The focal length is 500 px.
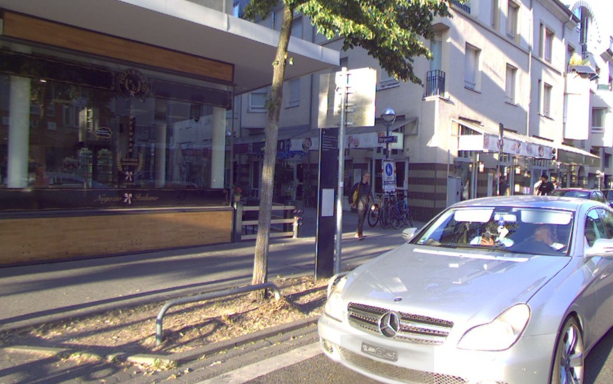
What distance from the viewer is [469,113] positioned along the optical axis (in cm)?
1871

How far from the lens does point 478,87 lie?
19.6m

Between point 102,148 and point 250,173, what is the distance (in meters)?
10.3

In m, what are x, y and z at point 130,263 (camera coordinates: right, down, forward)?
(-2.79, 1.08, 8.11)

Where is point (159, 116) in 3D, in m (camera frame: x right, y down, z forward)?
(-3.47, -1.71, 11.96)

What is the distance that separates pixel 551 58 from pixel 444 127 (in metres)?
12.9

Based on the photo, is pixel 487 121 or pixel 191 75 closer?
pixel 191 75

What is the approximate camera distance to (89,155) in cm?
1735

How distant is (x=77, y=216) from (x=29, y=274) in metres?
1.42

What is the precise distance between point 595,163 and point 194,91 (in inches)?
1061

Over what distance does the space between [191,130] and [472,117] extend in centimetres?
1088

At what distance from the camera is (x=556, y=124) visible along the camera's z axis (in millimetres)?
26352

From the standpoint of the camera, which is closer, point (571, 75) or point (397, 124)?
point (397, 124)

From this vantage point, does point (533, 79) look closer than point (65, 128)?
No

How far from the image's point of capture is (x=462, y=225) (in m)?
5.68

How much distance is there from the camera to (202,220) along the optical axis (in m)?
10.1

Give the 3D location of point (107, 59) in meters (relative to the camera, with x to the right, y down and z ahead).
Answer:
(-3.36, -2.16, 8.54)

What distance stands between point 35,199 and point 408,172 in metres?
13.5

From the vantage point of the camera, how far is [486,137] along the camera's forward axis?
1693 cm

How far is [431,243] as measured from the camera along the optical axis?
474 cm

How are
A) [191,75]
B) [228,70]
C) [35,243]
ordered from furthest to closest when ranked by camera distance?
[228,70] → [191,75] → [35,243]

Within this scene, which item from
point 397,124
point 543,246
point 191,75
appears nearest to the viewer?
point 543,246

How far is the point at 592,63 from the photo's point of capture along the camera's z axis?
1076 inches
